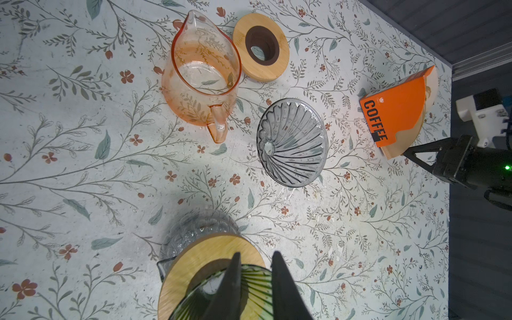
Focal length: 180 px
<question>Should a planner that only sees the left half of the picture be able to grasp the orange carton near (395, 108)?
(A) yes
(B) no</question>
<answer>B</answer>
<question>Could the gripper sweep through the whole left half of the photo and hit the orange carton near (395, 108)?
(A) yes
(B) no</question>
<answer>B</answer>
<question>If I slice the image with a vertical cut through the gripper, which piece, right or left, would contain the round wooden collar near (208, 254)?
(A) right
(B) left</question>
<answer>B</answer>
